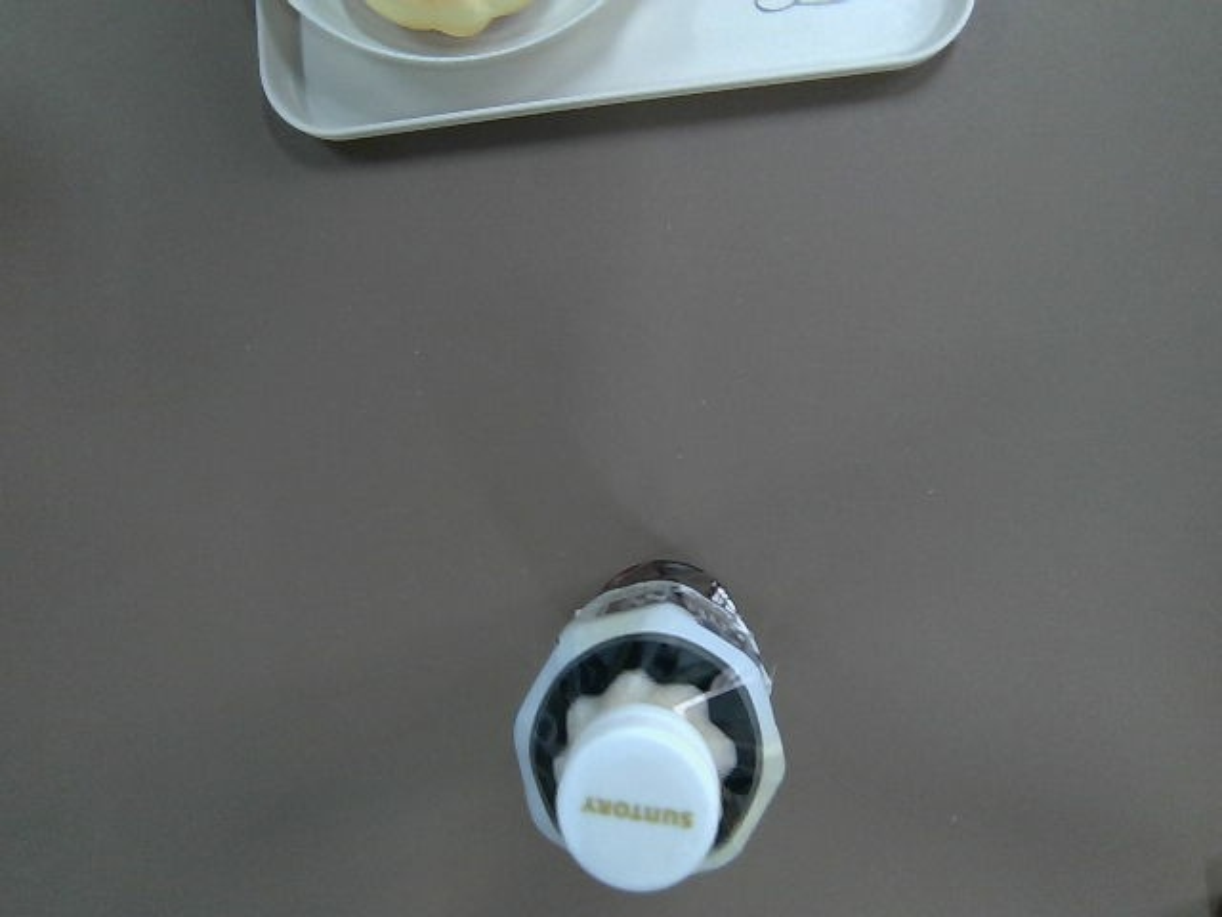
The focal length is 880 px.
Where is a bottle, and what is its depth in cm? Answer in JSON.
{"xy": [652, 755], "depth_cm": 16.4}
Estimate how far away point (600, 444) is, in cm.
37.7
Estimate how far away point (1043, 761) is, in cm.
35.3
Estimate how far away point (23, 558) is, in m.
0.398
